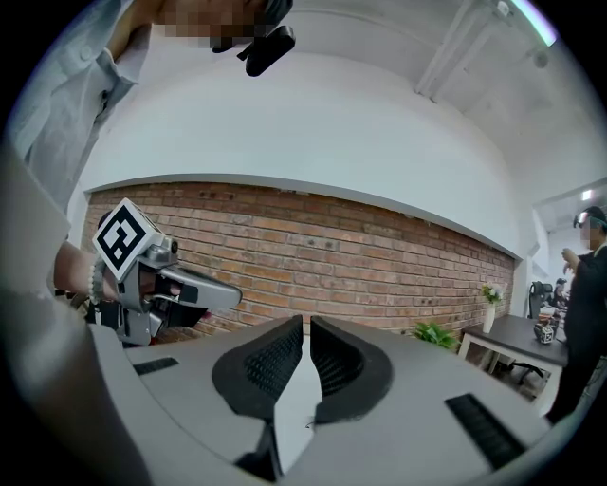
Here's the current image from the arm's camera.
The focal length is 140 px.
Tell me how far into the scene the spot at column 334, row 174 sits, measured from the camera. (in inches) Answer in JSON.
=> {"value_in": 24.3}
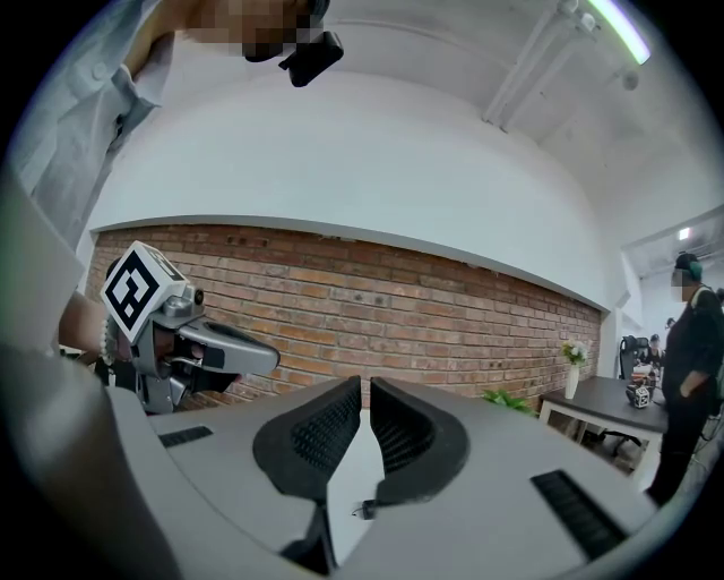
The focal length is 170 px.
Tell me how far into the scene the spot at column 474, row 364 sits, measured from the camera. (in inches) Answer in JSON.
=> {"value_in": 29.1}
